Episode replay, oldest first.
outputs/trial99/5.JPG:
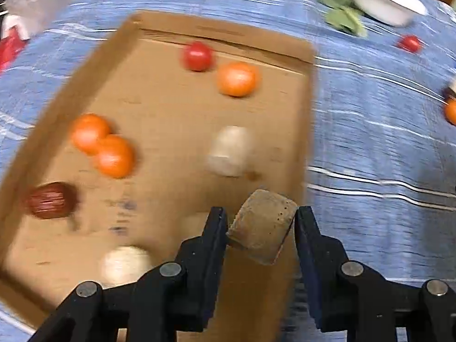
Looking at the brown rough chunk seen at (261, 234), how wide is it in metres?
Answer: 0.022 m
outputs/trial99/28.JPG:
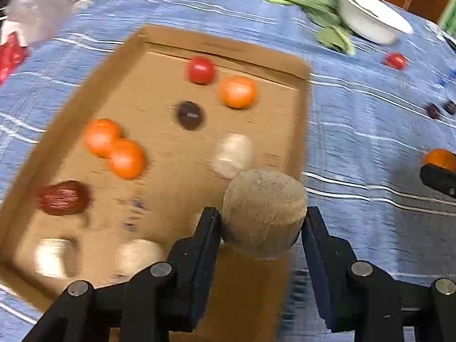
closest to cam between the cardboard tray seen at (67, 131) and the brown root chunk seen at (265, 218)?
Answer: The brown root chunk
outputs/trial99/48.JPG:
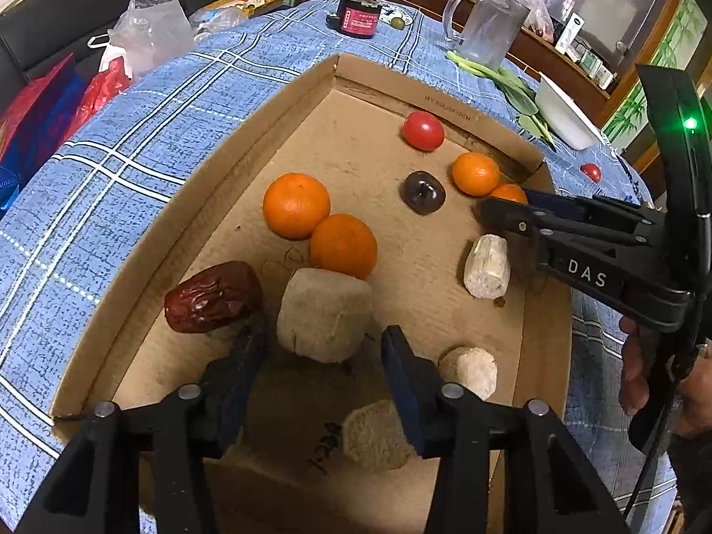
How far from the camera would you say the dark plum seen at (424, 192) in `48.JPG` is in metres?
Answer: 0.168 m
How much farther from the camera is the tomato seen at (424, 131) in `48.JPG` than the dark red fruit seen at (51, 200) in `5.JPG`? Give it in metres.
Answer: 0.043 m
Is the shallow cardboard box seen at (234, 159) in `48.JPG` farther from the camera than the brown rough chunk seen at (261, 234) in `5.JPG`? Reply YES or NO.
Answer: YES
